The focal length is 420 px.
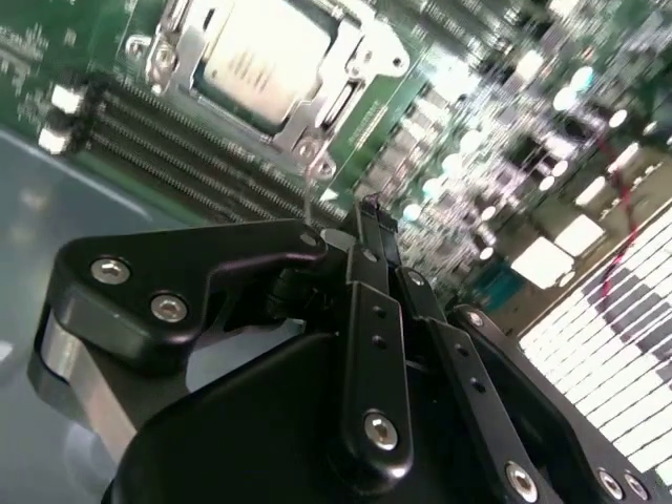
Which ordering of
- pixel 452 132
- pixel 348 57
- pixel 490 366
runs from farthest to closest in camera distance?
pixel 452 132 > pixel 348 57 > pixel 490 366

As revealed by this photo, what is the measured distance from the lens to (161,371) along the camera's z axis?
0.071 m

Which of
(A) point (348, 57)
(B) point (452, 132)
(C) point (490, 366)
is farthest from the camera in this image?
(B) point (452, 132)

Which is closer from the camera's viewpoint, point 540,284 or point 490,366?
point 490,366

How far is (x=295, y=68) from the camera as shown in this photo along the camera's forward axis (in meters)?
0.170

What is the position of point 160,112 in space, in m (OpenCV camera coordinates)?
(-0.078, -0.061, 0.185)

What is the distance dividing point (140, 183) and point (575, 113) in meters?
0.204

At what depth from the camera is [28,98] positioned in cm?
18.4

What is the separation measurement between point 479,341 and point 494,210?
0.329ft

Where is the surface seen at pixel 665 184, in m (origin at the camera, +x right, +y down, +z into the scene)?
(0.136, -0.027, 0.169)

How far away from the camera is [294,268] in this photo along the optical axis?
10.8 centimetres

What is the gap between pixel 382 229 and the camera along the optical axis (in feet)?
0.487

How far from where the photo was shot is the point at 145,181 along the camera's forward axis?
200 mm

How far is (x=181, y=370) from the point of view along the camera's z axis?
0.244 ft

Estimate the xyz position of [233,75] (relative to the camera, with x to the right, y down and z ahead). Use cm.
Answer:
(-4.1, -7.2, 17.1)

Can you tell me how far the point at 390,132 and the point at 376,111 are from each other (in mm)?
11

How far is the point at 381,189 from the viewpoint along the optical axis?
19.6 centimetres

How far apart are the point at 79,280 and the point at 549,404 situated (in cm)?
9.9

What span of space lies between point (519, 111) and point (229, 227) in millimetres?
146

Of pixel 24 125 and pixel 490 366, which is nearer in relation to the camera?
pixel 490 366

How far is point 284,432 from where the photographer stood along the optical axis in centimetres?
6.6

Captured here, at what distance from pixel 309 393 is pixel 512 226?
0.164 m
